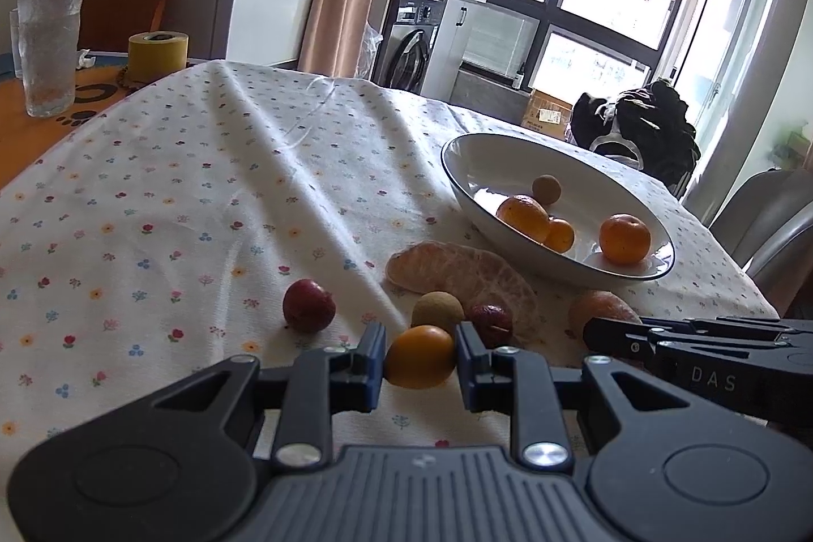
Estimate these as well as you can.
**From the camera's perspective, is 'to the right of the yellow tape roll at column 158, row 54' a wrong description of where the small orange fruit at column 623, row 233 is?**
No

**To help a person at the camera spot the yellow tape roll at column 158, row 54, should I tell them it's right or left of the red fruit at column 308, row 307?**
Left

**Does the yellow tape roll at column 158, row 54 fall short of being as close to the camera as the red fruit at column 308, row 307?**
Yes

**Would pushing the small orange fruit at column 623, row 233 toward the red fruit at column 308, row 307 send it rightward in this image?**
No

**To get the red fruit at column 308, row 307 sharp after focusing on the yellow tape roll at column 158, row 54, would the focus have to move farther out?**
No

